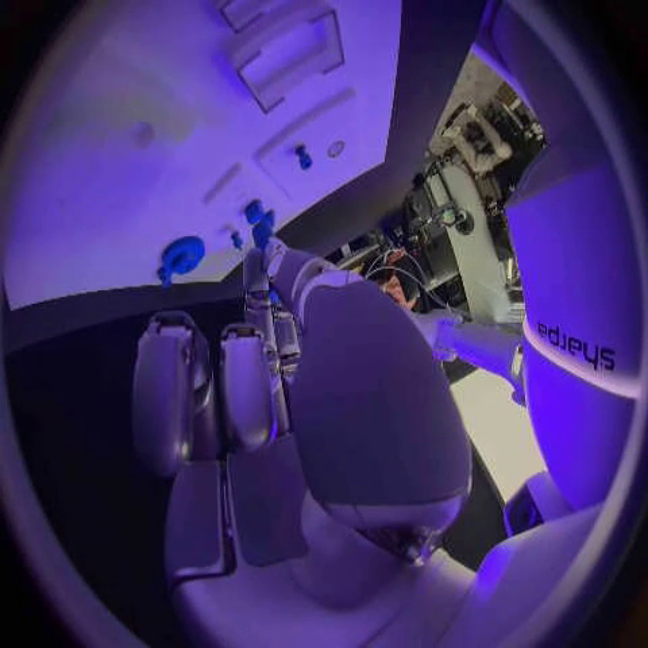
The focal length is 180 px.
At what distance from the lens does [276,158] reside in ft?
0.52

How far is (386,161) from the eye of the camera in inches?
10.37

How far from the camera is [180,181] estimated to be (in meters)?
0.12

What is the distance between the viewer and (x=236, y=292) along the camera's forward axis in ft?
1.75

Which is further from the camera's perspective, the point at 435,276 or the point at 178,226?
the point at 435,276

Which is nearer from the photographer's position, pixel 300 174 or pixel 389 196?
pixel 300 174

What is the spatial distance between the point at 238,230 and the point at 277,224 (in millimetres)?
76

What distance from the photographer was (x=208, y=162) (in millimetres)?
121

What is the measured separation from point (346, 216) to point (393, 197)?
6.17 inches

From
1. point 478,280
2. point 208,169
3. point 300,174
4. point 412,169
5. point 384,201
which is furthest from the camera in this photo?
point 478,280

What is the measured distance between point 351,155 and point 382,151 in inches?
2.62

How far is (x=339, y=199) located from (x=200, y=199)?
0.845 feet

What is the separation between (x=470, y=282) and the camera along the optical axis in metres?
2.29

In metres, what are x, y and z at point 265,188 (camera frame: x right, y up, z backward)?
(-0.068, 0.132, -0.195)

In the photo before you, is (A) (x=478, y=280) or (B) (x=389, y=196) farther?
(A) (x=478, y=280)

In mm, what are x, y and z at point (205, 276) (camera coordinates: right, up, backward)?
(-226, 72, -312)

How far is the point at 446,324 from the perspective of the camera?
0.44 metres

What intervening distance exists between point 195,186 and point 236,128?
6.3 cm

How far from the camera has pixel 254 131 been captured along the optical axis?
12.0 cm

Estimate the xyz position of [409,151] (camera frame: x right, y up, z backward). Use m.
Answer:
(0.166, 0.254, -0.259)

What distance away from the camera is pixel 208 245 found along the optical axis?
0.756ft

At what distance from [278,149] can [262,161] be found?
0.02 m

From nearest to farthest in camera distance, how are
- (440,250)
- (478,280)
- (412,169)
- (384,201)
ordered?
(412,169) < (384,201) < (440,250) < (478,280)
